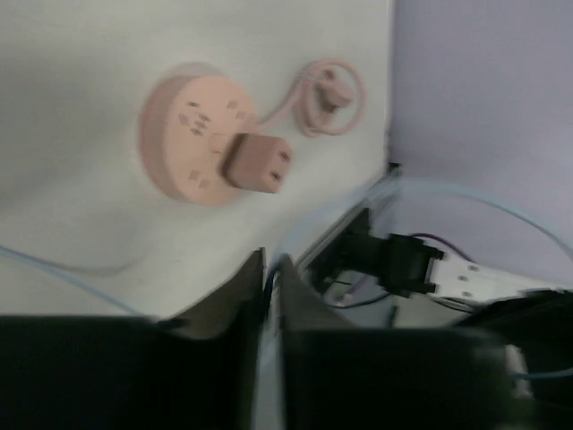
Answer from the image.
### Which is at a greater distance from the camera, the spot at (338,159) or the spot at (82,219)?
spot at (338,159)

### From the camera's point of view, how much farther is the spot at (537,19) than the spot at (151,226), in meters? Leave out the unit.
0.267

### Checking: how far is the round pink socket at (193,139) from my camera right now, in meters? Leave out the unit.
0.252

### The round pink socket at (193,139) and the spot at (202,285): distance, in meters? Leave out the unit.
0.144

